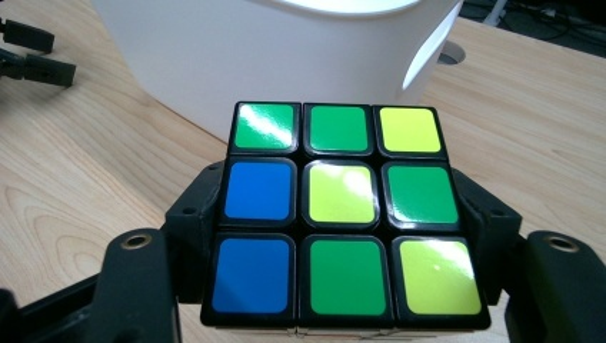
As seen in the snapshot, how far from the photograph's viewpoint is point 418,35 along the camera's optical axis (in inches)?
5.59

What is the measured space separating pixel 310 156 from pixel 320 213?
0.058 ft

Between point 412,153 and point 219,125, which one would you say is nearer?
point 412,153

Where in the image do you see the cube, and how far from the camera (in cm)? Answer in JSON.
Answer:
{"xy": [343, 215], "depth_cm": 7.8}

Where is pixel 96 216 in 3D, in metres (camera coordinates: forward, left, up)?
(0.234, 0.156, -0.034)

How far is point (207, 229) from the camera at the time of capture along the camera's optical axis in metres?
0.075

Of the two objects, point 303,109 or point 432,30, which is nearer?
point 303,109

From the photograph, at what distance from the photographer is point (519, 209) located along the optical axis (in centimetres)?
23.4

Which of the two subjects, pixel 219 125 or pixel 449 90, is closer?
pixel 219 125

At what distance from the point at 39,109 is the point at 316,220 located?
35.3cm

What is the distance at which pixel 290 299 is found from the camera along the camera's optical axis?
0.217 ft

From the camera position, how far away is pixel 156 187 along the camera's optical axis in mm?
249

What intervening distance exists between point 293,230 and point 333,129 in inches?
1.28

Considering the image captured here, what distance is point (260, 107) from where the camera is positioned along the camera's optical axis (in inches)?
3.80

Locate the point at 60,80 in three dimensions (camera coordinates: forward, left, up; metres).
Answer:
(0.307, 0.240, 0.091)

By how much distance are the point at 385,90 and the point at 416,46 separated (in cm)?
2.6

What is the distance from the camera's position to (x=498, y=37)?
369mm

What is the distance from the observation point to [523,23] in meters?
1.575
